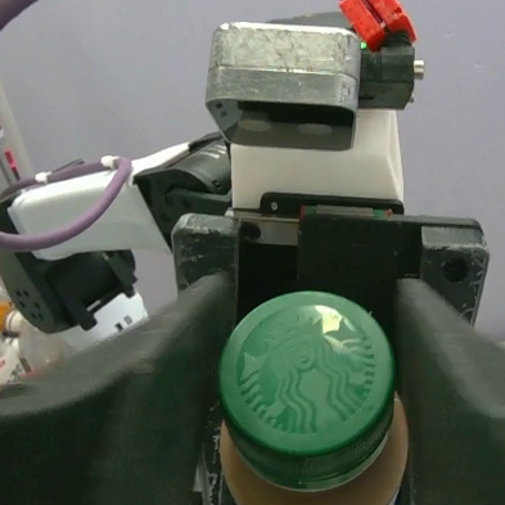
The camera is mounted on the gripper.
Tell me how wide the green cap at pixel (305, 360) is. 3.6 cm
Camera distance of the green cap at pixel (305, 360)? 11.8 cm
